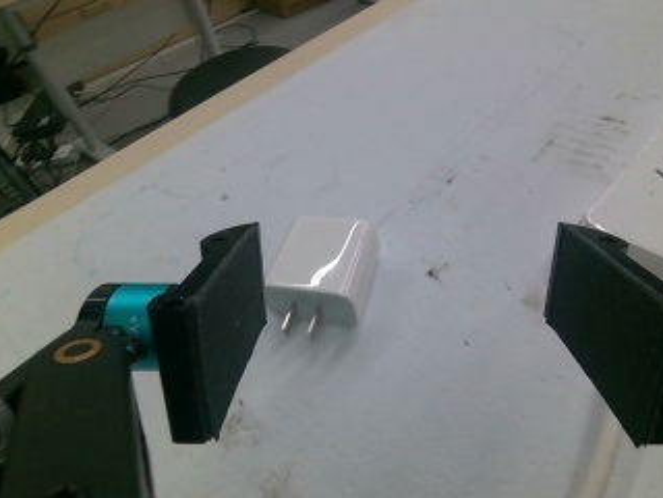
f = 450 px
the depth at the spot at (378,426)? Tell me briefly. Estimated at 187 mm.
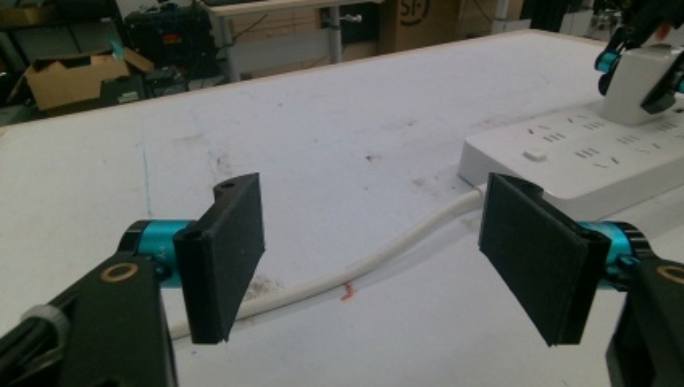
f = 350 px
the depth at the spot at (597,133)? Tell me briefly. Estimated at 253 mm.
